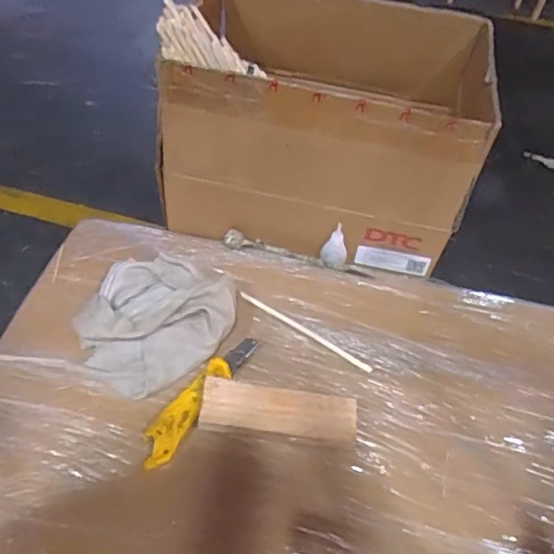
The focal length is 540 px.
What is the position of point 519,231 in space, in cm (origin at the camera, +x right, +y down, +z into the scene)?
(97.8, -18.2, 216.1)

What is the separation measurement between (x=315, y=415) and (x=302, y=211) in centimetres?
26.8

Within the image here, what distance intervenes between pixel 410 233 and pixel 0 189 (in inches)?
69.73

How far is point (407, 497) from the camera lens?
0.538 metres

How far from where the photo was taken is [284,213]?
71.1 cm

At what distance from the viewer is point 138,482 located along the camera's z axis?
53.8 centimetres

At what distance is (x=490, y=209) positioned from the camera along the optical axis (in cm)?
232.5

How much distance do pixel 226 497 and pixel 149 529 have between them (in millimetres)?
77

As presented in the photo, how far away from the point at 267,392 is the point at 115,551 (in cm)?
20.4

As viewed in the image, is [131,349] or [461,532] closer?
[461,532]

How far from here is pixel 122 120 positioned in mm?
2391

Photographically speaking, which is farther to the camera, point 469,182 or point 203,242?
point 203,242

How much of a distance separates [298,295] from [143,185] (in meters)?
1.734

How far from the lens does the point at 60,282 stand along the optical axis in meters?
0.706

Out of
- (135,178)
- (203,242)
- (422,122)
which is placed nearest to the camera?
(422,122)

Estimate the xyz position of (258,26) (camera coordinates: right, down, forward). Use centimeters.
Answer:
(-3.1, -40.7, 87.2)

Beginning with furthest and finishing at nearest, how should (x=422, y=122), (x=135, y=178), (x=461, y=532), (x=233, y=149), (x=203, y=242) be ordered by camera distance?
1. (x=135, y=178)
2. (x=203, y=242)
3. (x=233, y=149)
4. (x=422, y=122)
5. (x=461, y=532)

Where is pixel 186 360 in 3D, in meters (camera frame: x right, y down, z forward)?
(-0.103, 0.095, 0.609)

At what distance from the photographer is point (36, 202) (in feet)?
6.510

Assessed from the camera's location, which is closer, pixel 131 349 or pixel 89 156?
pixel 131 349

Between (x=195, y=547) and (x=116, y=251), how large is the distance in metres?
0.400

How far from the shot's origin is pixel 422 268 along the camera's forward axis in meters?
0.735

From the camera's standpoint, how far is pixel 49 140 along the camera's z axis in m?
2.373
